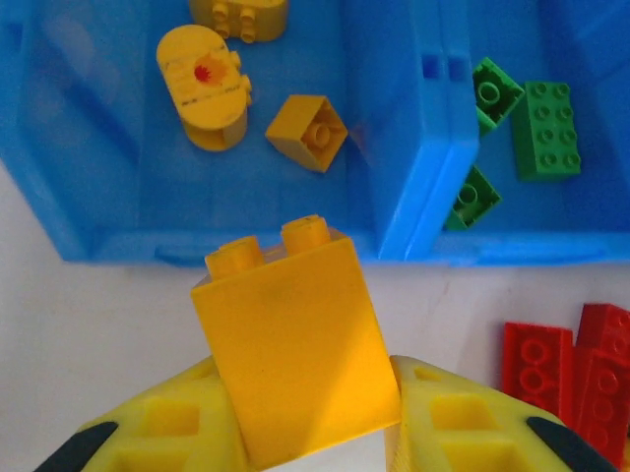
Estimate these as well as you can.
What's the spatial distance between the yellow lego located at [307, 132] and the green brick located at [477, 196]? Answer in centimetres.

Roughly 11.1 centimetres.

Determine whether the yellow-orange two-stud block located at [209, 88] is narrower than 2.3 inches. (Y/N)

Y

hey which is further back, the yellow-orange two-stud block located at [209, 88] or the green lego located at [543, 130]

The green lego.

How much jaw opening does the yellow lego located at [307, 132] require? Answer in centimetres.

The yellow lego located at [307, 132]: about 4.2 centimetres.

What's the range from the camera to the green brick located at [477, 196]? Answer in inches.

The green brick located at [477, 196] sits about 9.3 inches away.

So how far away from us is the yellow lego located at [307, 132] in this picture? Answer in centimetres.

That's 22.3 centimetres.

